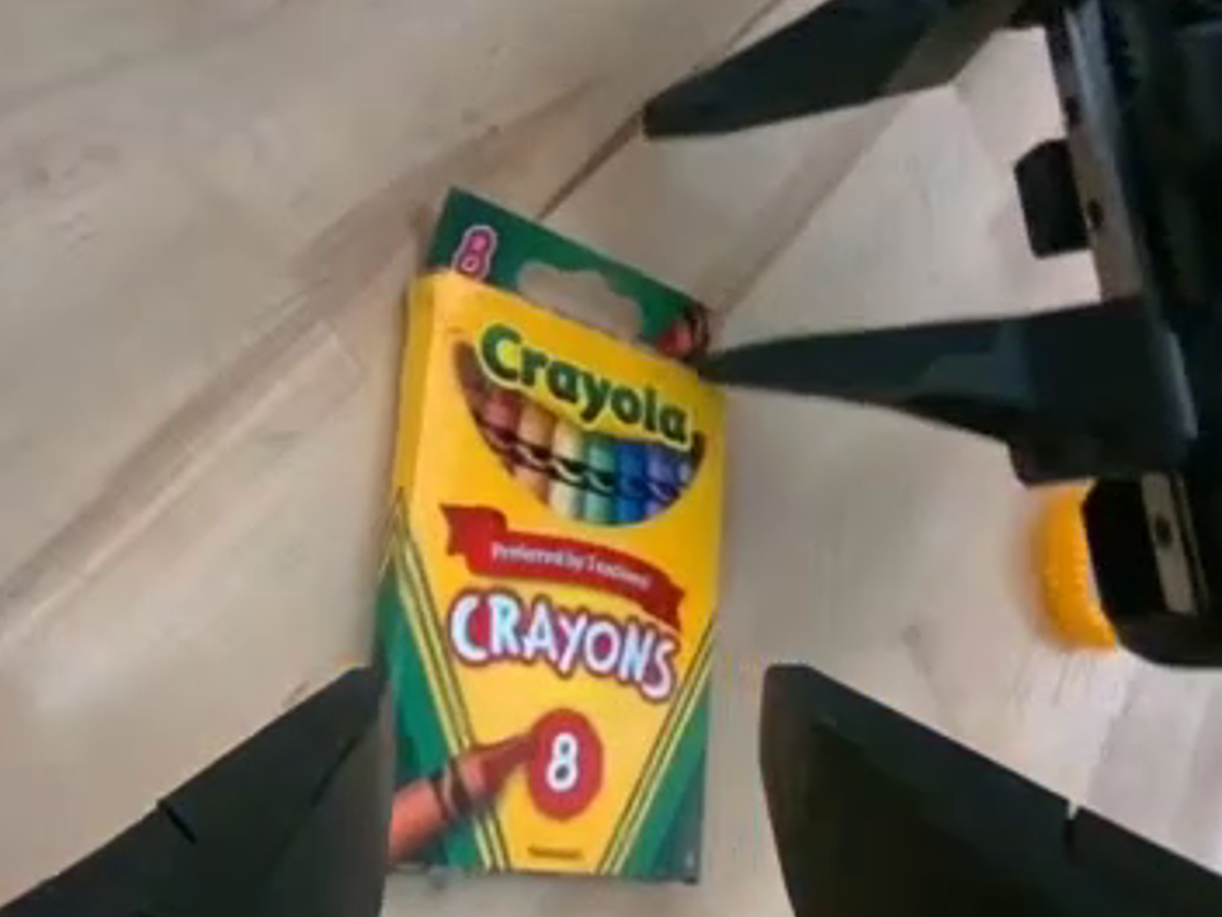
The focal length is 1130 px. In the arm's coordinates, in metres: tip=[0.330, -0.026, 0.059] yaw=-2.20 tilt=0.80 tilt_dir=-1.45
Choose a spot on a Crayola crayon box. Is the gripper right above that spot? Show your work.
Crayola crayon box: pixel (557, 477)
Spot straight below the gripper: (255, 703)
Error right in the image ≈ 0.051 m
Error up in the image ≈ 0.039 m
Image right, in the arm's axes = (cos(yaw), sin(yaw)) = (cos(-2.20), sin(-2.20)) = (-0.589, -0.808)
Image up, in the arm's axes = (-sin(yaw), cos(yaw)) = (0.808, -0.589)
Move = error right · image right + error up · image up = 0.051 · (-0.589, -0.808) + 0.039 · (0.808, -0.589) = (0.001, -0.064) m
Target = tip + move = (0.330, -0.026) + (0.001, -0.064) = (0.331, -0.090) m
Distance to move = √(0.001² + (-0.064)²) = 0.064 m
Lined up (within 0.02 m)? 0.064 ≥ 0.02, so no
